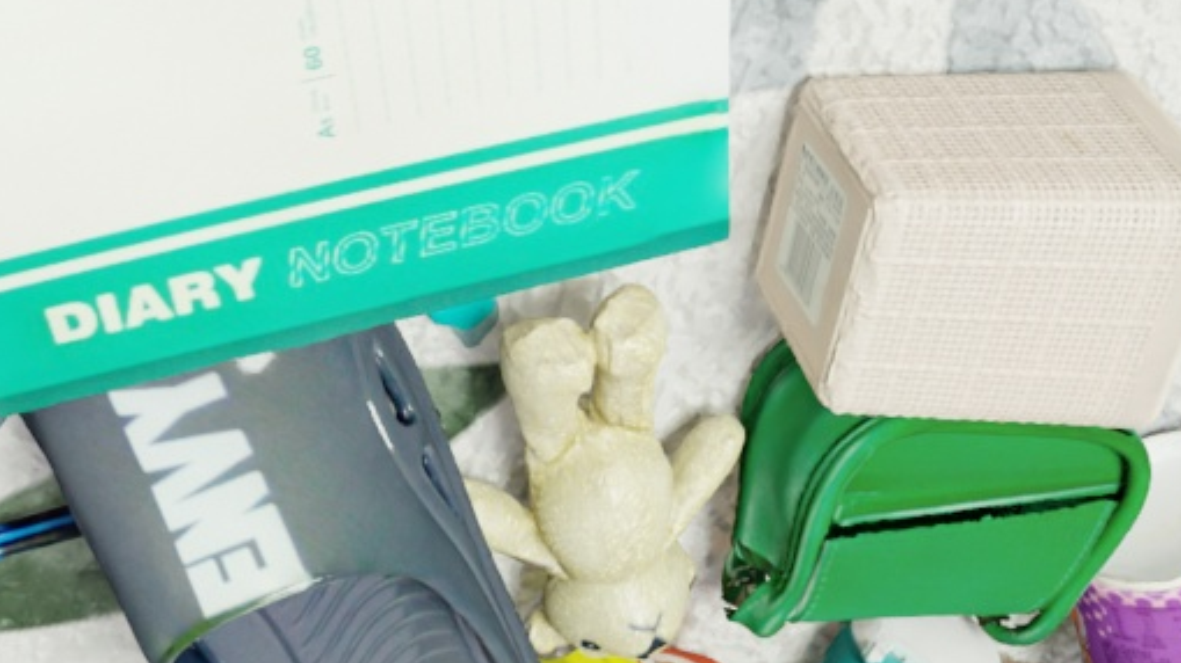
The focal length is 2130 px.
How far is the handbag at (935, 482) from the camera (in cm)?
72.7
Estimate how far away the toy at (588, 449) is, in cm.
68.0
